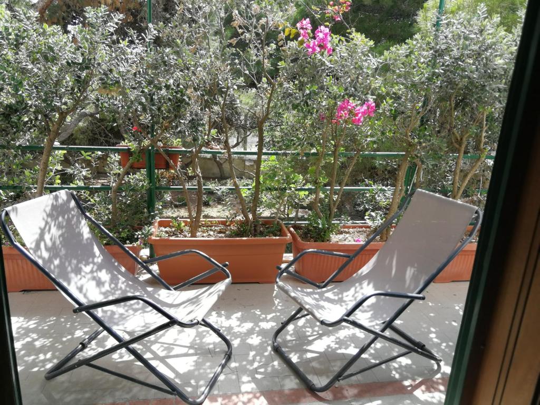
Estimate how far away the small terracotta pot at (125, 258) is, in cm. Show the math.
Opposite edges: (104, 247), (141, 247)
Physical size ≈ 28.5 cm
Size in pixels = 141 − 104 = 37 px
Focal length ≈ 420 px
Distance = focal length × physical size ÷ size in pixels = 420 × 28.5 ÷ 37 = 323.5 cm
